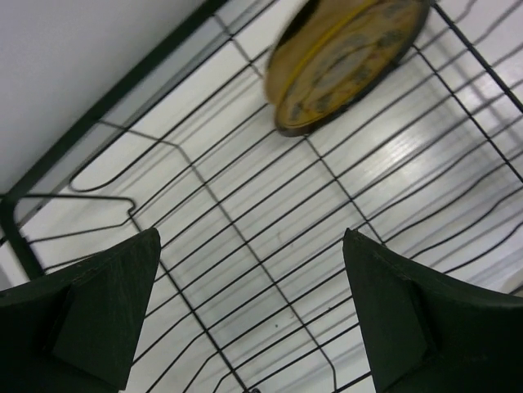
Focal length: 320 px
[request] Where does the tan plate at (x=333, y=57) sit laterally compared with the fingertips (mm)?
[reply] 62 millimetres to the right
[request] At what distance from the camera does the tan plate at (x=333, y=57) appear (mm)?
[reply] 251 millimetres
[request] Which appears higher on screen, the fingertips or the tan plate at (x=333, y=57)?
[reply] the tan plate at (x=333, y=57)
